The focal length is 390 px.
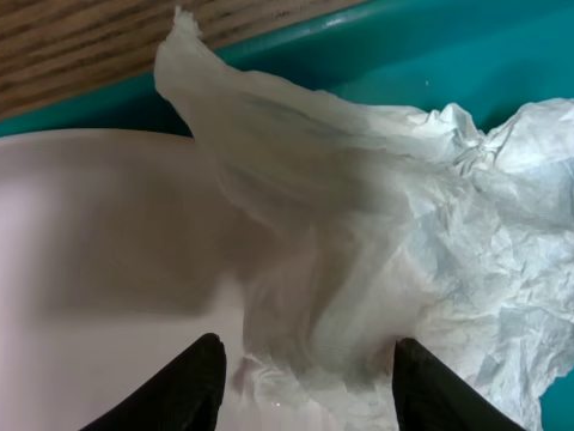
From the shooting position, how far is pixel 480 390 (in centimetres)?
8.9

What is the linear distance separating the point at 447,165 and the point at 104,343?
3.96 inches

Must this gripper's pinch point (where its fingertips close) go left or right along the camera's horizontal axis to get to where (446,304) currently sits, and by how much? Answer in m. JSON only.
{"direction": "right", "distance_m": 0.031}

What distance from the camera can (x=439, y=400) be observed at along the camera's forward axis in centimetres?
6.4

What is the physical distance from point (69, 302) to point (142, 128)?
0.050m

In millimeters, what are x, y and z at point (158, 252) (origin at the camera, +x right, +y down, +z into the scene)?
(-33, 9, 102)

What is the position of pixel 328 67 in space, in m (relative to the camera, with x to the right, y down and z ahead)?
(0.010, -0.037, 0.096)

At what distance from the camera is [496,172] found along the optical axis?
0.286 feet

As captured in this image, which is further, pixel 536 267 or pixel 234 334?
pixel 234 334

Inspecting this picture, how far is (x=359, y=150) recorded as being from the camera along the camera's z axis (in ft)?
0.253

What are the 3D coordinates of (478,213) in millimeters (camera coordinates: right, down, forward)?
(42, 0, 82)

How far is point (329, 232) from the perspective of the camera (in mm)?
81

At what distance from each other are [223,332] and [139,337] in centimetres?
2.3

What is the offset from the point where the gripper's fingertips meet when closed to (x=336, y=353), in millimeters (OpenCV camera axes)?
(6, -4, -11)

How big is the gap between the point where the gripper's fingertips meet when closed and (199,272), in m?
0.035

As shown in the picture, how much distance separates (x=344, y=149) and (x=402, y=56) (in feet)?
0.132

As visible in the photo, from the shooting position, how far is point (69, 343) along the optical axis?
0.354 ft

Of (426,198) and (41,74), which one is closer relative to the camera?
(426,198)

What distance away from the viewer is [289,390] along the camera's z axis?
0.100 meters

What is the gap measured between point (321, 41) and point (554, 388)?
0.139m

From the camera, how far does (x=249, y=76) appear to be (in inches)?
2.81

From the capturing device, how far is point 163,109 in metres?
0.089

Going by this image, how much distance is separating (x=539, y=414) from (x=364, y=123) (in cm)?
8.5

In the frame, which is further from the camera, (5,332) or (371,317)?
(5,332)
